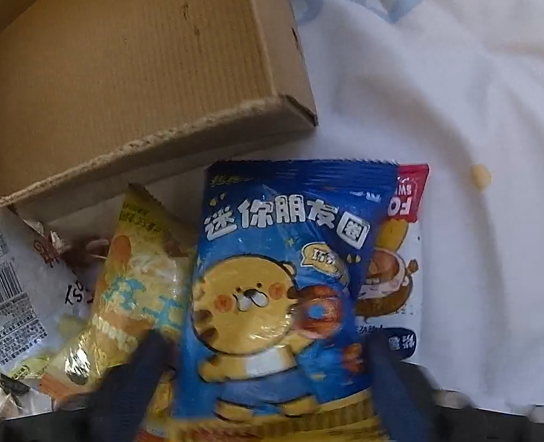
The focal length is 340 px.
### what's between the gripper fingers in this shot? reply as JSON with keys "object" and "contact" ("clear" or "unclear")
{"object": "blue snack-style packet with a cartoon animal", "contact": "unclear"}

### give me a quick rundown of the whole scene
Several colorful, shiny packets lie in a row on a white cloth, with a blue one showing a cartoon animal in the middle. A brown cardboard box sits at the upper left, and two dark, blurry gripper fingers show at the bottom.

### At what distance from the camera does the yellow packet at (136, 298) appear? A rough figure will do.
Roughly 5 inches from the viewpoint.

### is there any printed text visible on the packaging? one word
Yes

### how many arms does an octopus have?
An octopus has eight arms.

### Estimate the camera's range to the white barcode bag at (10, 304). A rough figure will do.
It's 5 inches away.

